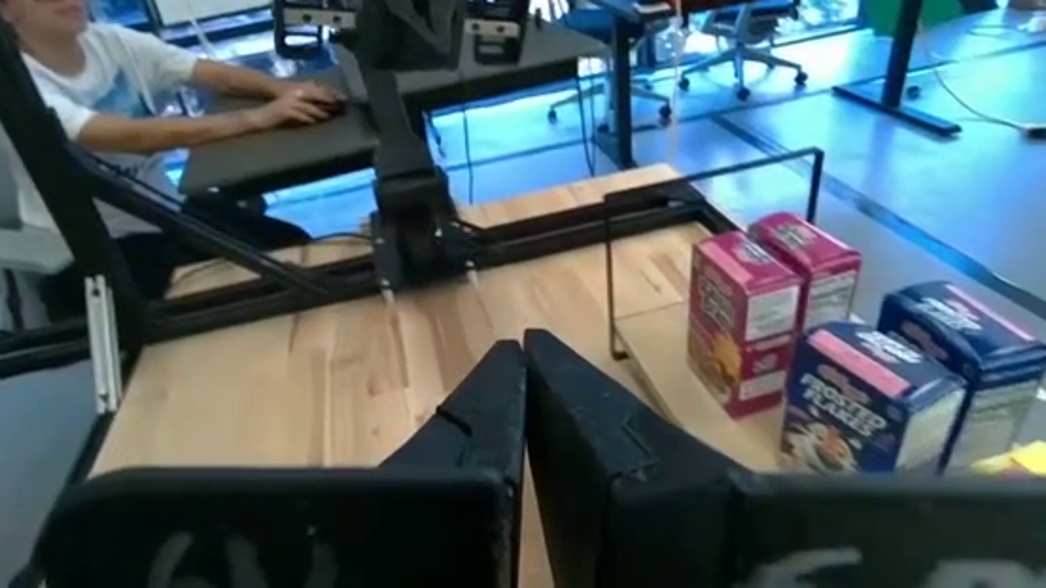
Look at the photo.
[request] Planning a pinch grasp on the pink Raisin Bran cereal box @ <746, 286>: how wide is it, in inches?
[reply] The pink Raisin Bran cereal box @ <746, 286>: about 3.1 in.
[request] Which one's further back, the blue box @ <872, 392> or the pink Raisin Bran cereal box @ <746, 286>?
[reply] The pink Raisin Bran cereal box is further away.
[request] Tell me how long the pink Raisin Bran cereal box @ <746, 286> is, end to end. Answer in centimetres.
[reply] It measures roughly 13.9 cm.
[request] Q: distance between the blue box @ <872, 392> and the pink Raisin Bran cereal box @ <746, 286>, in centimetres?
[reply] My estimate is 10.6 cm.
